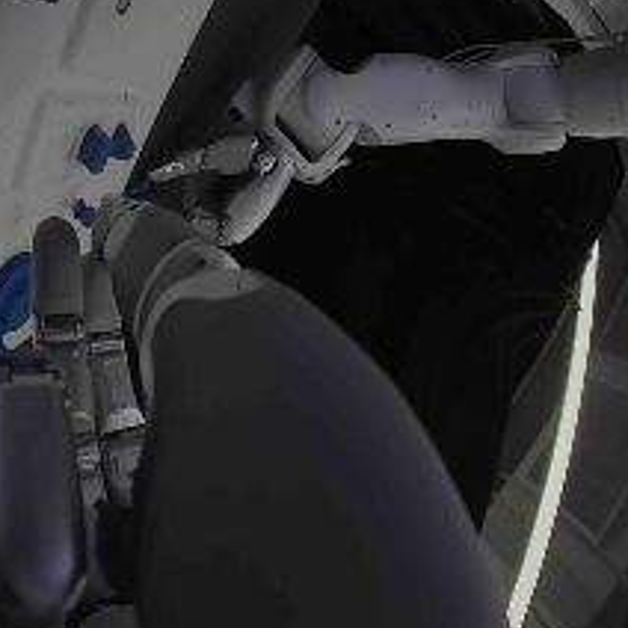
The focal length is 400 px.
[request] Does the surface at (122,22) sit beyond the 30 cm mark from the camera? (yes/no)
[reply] No.
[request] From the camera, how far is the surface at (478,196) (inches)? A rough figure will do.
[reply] 52 in.
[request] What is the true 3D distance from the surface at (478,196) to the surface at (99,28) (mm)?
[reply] 1328 mm.
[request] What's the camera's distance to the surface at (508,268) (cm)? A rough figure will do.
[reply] 133 cm.
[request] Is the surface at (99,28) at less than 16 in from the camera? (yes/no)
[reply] Yes.
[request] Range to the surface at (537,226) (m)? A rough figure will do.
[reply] 1.39 m.
